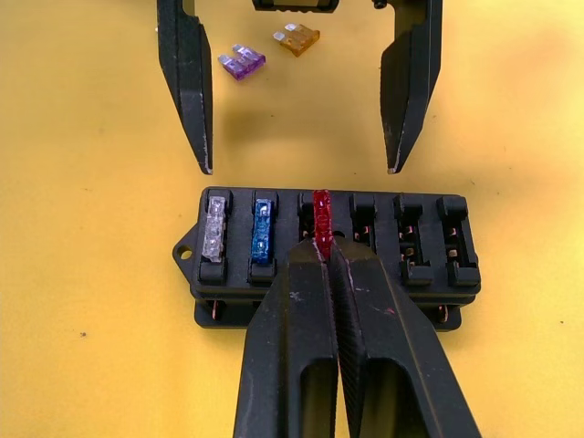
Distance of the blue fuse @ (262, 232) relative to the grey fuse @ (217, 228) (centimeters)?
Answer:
1.4
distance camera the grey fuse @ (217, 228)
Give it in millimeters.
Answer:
115
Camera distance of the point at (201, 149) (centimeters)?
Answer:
12.9
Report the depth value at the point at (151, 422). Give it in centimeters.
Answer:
11.5
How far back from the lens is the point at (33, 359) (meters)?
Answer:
0.121
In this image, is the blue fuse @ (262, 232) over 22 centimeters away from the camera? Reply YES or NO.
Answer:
NO.
